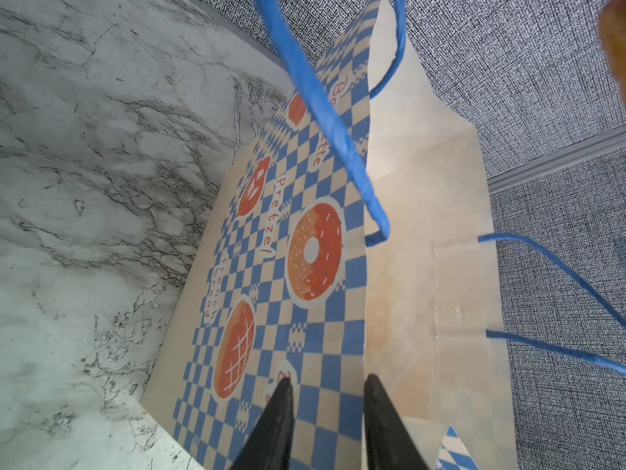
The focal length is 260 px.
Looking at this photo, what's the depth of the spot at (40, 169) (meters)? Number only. 0.257
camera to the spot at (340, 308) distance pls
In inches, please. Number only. 3.9
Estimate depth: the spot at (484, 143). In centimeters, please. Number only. 72.8
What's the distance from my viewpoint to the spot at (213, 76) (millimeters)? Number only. 390
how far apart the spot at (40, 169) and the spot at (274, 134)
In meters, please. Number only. 0.227
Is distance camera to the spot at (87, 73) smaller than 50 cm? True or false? True
